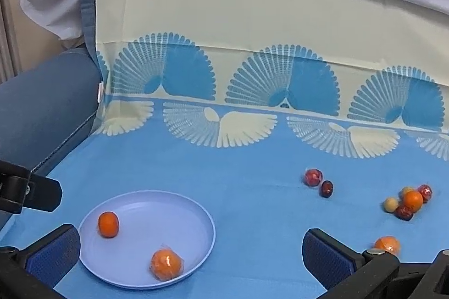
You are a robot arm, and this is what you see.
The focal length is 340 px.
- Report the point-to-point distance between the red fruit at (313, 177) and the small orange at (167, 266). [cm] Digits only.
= 31.4
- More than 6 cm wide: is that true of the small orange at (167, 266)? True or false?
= false
